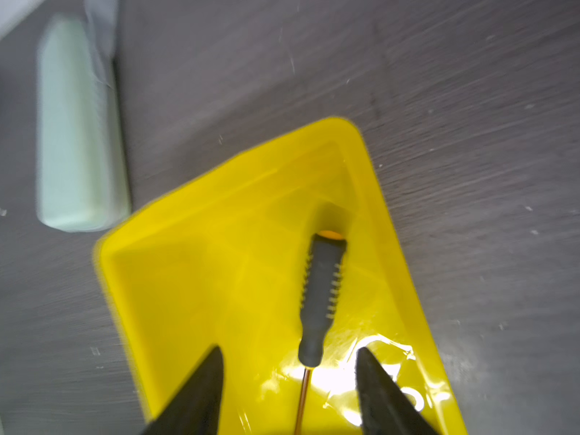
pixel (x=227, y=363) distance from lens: 8in
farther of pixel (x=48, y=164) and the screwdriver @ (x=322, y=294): pixel (x=48, y=164)
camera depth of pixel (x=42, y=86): 9in
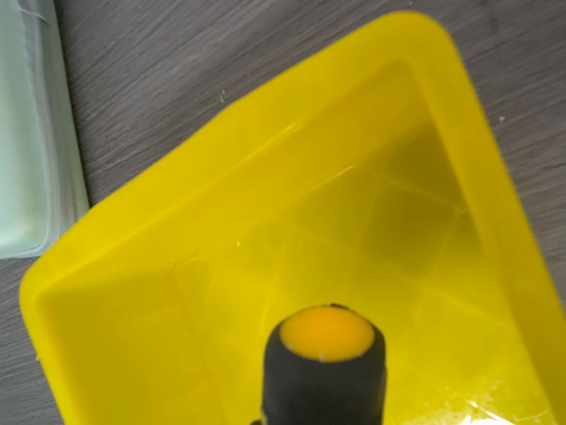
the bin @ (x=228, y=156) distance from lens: 4in
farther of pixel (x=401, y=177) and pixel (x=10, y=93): pixel (x=10, y=93)
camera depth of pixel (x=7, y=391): 13in
